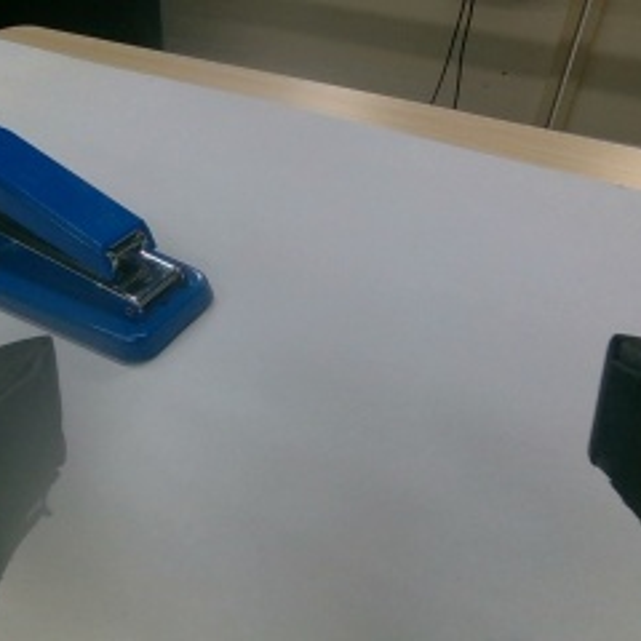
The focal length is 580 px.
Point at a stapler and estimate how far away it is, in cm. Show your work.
Pixel: (33, 241)
Edge pixels: (7, 308), (77, 176)
Size in the image = √((77 - 7)² + (308 - 176)²) = 149 px
True size ≈ 5.8 cm
Depth = focal length · true size / size in the image = 580 · 5.8 / 149 = 22.6 cm
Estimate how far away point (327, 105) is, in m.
0.434
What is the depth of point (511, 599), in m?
0.145
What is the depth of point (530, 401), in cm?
19.3
